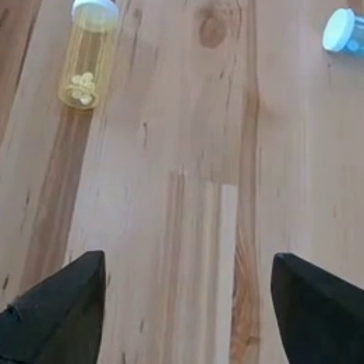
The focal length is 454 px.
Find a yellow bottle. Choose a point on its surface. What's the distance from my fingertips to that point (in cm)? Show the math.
Where the fingertips would meet: at (198, 275), depth ≈ 11.0 cm
Yellow bottle: at (87, 49), depth ≈ 27.0 cm
Ahead = object depth - fingertip depth = 27.0 - 11.0 = 16.0 cm
Right of the fingertips ≈ -5.2 cm
Down from the fingertips ≈ -10.7 cm
Total distance = √(ahead² + right² + down²) = √(16.0² + (-5.2)² + (-10.7)²) = 19.9 cm
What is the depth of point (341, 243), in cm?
25.5
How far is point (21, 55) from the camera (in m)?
0.261
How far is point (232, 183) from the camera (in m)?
0.256
